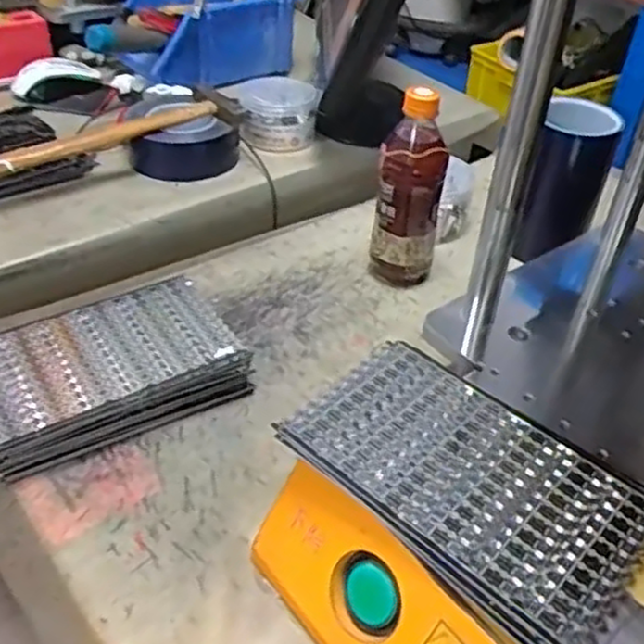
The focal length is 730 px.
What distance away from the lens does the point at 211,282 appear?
2.375 feet

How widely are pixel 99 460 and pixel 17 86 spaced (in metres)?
0.688

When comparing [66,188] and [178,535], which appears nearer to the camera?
[178,535]

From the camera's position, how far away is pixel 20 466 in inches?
20.71

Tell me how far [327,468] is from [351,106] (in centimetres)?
65.8

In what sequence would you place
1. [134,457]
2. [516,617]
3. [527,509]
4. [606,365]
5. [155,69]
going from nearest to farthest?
1. [516,617]
2. [527,509]
3. [134,457]
4. [606,365]
5. [155,69]

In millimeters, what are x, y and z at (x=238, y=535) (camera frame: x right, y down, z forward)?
(-56, 144, 502)

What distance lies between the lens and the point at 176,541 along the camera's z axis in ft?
1.639

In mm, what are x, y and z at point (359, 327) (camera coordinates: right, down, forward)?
(35, 5, 686)

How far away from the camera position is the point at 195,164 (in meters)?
0.901

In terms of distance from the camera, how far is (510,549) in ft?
1.269

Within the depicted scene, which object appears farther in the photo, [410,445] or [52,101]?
[52,101]

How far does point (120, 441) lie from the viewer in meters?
0.560

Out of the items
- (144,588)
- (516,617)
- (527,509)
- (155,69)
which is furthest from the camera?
(155,69)

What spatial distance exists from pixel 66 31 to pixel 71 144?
0.415 meters

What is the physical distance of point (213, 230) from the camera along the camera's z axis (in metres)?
0.859

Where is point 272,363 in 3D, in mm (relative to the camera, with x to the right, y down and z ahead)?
(-43, 36, 641)

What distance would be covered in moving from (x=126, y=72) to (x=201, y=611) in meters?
0.922

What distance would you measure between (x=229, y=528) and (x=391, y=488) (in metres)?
0.145

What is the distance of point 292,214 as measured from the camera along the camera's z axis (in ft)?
3.032

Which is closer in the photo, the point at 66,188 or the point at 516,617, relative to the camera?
the point at 516,617

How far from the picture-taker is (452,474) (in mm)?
422
